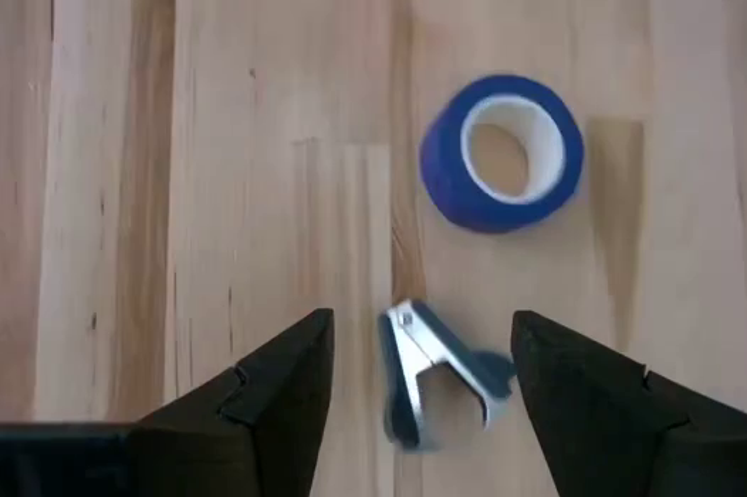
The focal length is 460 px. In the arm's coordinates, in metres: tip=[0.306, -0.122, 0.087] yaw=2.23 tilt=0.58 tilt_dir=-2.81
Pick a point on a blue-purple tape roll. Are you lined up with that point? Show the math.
Blue-purple tape roll: pixel (509, 101)
Where the gripper would land: (368, 344)
Gap right in the picture: about 0.051 m
Gap up in the picture: about 0.095 m
Picture right, in the arm's axes = (cos(yaw), sin(yaw)) = (cos(2.23), sin(2.23)) = (-0.612, 0.790)
Picture up, in the arm's axes = (-sin(yaw), cos(yaw)) = (-0.790, -0.612)
Move = gap right * picture right + gap up * picture up = 0.051 * (-0.612, 0.790) + 0.095 * (-0.790, -0.612) = (-0.106, -0.018) m
New position = tip + move = (0.306, -0.122) + (-0.106, -0.018) = (0.200, -0.140) m
Distance to move = sqrt((-0.106)^2 + (-0.018)^2) = 0.108 m
Lined up (within 0.02 m)? 0.108 >= 0.02, so no
